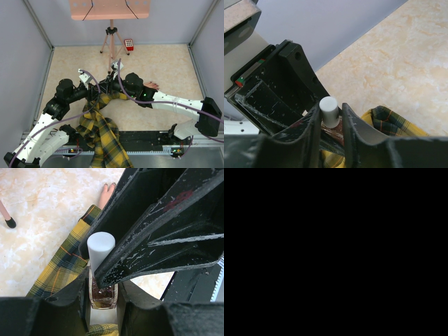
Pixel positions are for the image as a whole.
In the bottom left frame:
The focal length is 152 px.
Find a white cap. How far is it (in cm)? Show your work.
Location: (100, 246)
Edges: (86, 242), (105, 257)
Span in pixels = √((105 - 86)² + (257 - 242)²) = 24 px
Actual span ≈ 1.3 cm
Distance = focal length · actual span / span in pixels = 152 · 1.3 / 24 = 8.2 cm
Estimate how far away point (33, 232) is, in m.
0.400
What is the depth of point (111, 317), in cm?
35.3
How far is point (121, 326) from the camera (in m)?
0.088
